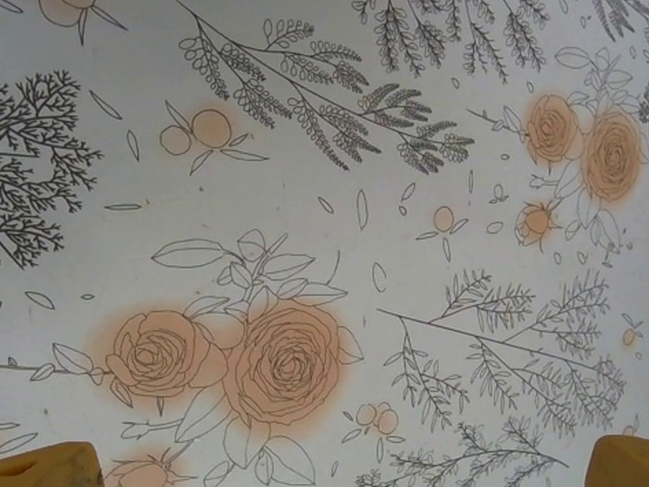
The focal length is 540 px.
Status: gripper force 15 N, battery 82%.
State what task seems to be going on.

No clear task is under way, as the gripper is open over a surface with no objects on it.

Range to the floral tabletop seen at column 352, row 99?

~17.8 cm

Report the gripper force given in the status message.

The gripper force is 15 N.

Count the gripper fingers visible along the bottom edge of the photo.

Two gripper fingers are visible.

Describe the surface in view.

A pale surface printed with orange roses and dark leafy sprigs

